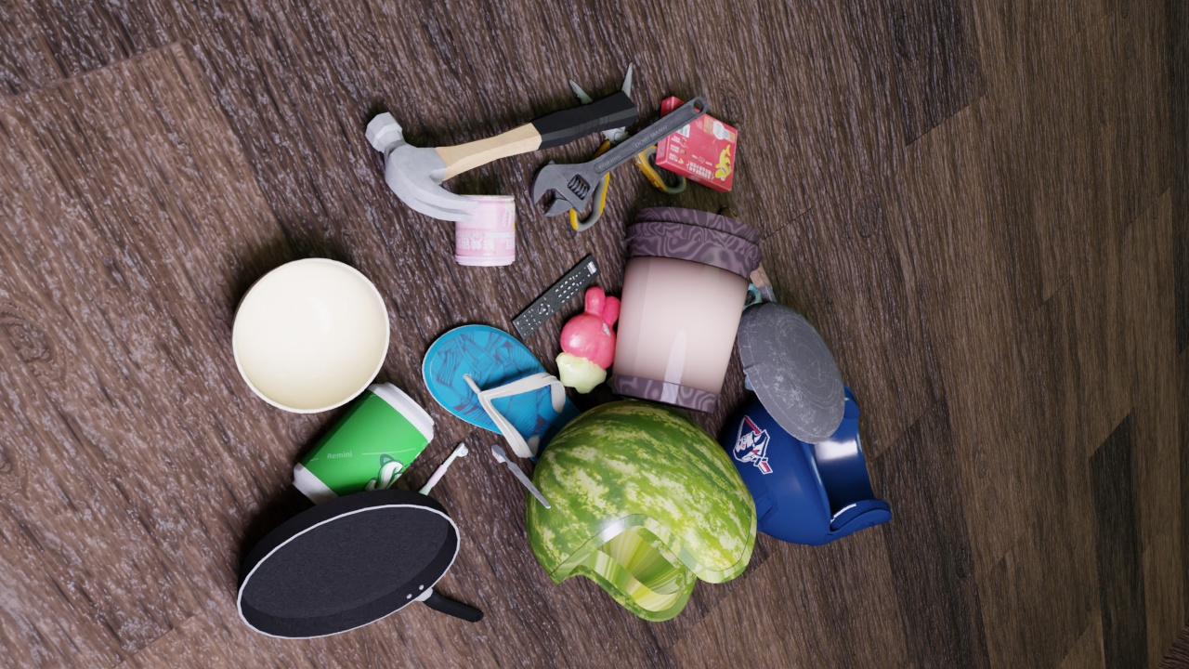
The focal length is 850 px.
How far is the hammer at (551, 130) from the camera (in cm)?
94.4
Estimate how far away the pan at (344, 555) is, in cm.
93.5
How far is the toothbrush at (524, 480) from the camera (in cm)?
96.5
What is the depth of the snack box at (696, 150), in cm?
113.2
